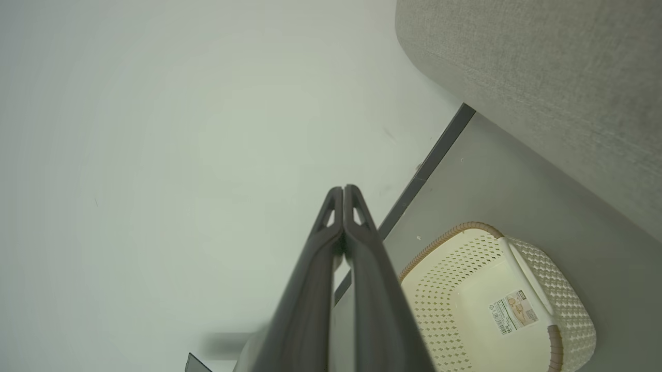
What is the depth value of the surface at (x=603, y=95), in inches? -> 4.5 in.
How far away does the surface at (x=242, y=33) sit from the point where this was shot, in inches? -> 16.6 in.
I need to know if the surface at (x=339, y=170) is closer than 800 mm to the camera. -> Yep.
